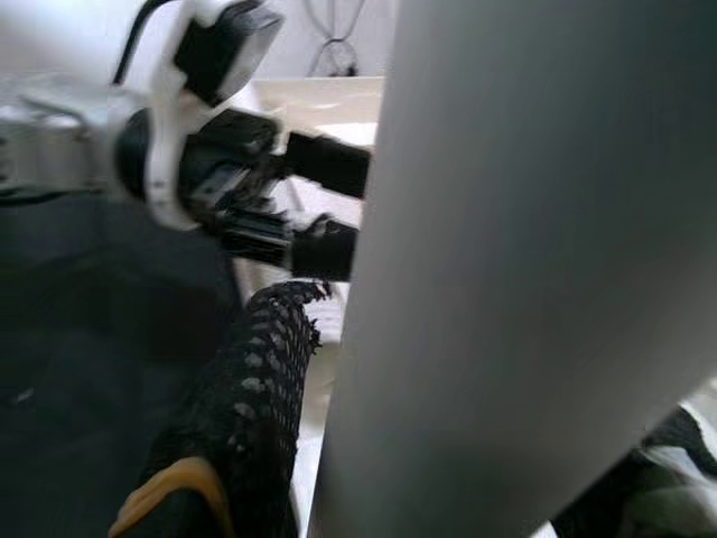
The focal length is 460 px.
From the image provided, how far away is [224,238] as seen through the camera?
19.6cm

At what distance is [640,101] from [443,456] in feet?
0.153

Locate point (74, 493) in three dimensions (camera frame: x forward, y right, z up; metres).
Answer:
(0.197, -0.124, -0.098)

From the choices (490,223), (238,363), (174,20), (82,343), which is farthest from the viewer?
(82,343)

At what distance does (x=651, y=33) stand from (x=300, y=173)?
0.715 ft

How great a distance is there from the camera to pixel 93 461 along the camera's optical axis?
0.680 feet

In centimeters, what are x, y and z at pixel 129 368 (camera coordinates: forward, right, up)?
(24.4, -12.4, -5.4)

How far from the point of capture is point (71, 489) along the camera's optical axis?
0.198 metres

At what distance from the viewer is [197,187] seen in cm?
18.6

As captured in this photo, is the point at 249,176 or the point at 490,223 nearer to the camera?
the point at 490,223

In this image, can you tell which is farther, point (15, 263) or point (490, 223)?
point (15, 263)

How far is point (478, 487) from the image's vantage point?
0.061 m

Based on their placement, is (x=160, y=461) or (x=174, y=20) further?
(x=174, y=20)

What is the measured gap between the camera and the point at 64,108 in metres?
0.184

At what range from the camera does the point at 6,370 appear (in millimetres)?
237

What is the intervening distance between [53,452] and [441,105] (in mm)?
245

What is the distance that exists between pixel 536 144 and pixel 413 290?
0.086 ft

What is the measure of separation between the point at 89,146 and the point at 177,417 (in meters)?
0.172

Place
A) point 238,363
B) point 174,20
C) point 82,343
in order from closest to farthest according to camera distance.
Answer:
point 238,363 < point 174,20 < point 82,343

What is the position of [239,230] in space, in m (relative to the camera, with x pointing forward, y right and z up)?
(0.194, -0.052, 0.016)

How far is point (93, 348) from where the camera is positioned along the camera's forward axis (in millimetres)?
252

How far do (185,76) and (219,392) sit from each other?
0.499ft

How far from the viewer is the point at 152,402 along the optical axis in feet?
0.755
